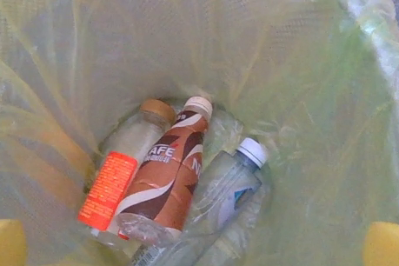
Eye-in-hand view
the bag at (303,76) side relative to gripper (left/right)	right
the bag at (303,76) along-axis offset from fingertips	9 centimeters
